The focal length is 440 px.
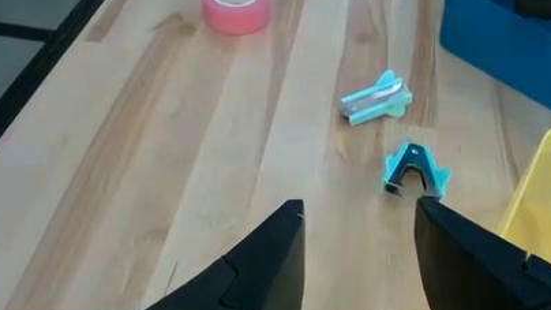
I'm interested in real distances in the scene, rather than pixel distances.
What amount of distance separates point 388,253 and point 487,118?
15.5 cm

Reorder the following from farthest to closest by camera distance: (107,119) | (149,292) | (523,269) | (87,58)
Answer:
(87,58) > (107,119) > (149,292) > (523,269)

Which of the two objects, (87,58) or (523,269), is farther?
(87,58)

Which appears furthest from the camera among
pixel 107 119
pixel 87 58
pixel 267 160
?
pixel 87 58

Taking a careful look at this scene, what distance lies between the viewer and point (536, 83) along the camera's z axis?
0.349 metres

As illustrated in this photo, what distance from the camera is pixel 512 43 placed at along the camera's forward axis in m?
0.344

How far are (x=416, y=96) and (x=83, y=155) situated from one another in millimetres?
261

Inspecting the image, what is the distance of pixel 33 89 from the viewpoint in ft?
1.213

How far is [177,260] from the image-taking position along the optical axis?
28.1 cm

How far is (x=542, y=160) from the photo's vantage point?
27.3 centimetres

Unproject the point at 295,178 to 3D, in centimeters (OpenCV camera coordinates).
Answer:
(1.5, 1.6, 31.7)

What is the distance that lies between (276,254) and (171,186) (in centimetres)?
24.7

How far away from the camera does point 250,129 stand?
1.129 ft

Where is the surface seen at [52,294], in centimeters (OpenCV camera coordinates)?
(-12.6, 8.0, 27.1)

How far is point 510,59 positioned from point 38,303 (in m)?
0.381

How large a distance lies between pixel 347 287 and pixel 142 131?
0.188 m

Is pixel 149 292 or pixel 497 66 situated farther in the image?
pixel 497 66

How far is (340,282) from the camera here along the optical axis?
270mm

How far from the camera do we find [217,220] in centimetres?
29.8

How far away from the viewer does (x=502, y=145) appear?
33.2 cm

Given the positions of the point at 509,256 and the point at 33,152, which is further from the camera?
the point at 33,152

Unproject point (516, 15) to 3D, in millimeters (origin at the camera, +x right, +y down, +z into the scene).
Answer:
(189, -109, 326)

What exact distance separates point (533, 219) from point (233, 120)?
23.1 cm
